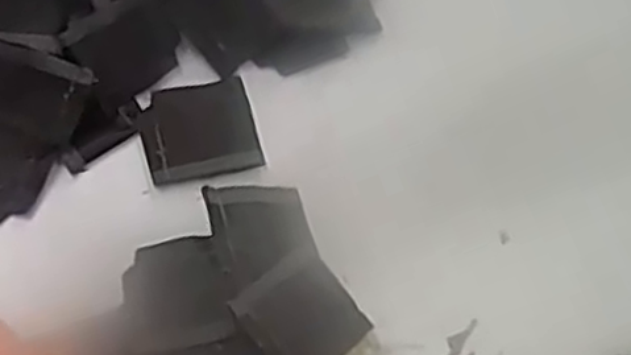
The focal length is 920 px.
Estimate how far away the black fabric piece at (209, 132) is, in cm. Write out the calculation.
Opposite edges: (142, 147), (254, 118)
True size ≈ 5.5 cm
Apparent size = √((254 − 142)² + (147 − 118)²) = 116 px
Depth = focal length × true size / apparent size = 920 × 5.5 / 116 = 43.6 cm
